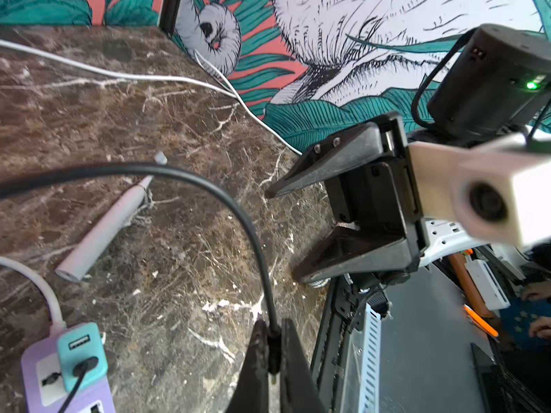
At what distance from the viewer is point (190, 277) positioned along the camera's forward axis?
32.9cm

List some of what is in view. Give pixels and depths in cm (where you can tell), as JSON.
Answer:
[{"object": "toothbrush", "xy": [105, 233], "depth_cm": 28.4}, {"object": "teal adapter", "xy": [80, 353], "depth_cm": 18.0}, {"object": "thin black cable", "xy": [202, 179]}]

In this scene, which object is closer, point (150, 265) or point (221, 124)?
point (150, 265)

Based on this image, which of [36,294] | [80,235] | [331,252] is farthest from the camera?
[80,235]

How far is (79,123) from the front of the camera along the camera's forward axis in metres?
0.361

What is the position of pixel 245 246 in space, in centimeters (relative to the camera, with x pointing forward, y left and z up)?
(40.6, 5.2, -6.4)

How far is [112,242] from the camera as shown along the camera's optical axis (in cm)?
30.1

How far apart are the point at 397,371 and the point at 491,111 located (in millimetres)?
455

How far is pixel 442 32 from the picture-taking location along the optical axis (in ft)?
1.554

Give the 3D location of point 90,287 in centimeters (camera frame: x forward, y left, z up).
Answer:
(26.5, 20.9, -8.5)

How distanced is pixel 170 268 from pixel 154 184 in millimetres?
135

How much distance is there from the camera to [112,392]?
23.3 centimetres

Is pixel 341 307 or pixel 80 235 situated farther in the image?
pixel 341 307

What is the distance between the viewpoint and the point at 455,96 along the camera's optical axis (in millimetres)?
159

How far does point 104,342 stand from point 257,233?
25.3 cm

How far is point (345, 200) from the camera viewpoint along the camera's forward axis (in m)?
0.174

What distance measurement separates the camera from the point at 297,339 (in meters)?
0.082

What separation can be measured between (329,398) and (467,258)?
2.425 ft
